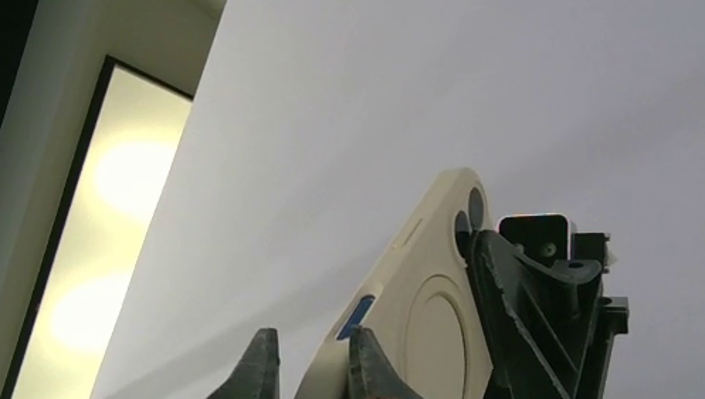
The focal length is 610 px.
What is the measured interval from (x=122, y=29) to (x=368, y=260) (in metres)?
1.685

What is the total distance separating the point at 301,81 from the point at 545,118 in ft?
1.079

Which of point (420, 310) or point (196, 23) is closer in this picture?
point (420, 310)

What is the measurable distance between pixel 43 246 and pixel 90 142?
0.398 meters

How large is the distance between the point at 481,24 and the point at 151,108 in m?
1.817

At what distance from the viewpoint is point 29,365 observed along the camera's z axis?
2.103 meters

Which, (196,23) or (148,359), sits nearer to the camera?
(148,359)

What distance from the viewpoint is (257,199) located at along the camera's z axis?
865 mm

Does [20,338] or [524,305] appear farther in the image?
[20,338]

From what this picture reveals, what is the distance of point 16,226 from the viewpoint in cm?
173.8

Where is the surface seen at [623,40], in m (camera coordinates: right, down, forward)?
(0.311, -0.181, 0.738)

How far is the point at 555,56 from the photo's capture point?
76.1 cm

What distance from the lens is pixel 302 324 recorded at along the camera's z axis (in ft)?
2.680

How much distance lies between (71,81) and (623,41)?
5.219 feet

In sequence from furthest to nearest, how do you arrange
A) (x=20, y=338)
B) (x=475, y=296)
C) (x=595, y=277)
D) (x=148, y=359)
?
(x=20, y=338), (x=148, y=359), (x=595, y=277), (x=475, y=296)

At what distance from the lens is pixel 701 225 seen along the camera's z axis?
26.91 inches

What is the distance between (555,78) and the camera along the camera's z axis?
0.756 meters

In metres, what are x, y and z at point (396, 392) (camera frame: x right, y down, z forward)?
(0.007, 0.031, 0.097)

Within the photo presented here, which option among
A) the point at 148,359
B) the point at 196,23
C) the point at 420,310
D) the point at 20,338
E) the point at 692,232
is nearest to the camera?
the point at 420,310

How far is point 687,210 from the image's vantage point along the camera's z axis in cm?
69.0

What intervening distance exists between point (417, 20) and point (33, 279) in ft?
5.735

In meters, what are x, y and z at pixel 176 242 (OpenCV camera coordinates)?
(-0.262, 0.064, 0.898)

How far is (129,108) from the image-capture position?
226.8 centimetres
